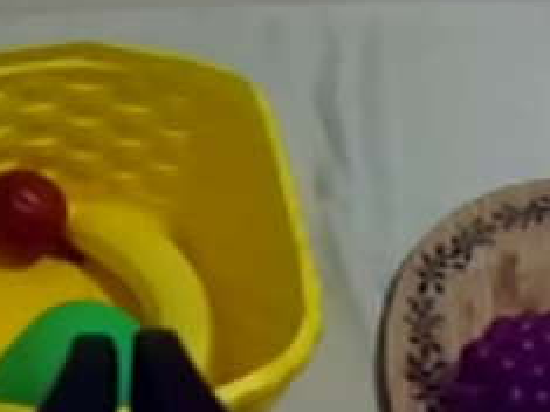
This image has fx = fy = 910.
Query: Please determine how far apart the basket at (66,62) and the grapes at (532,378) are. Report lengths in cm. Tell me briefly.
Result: Close to 29.0 cm.
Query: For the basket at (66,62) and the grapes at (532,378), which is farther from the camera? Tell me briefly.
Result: The basket.
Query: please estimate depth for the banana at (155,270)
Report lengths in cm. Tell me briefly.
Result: Looks like 46.4 cm.
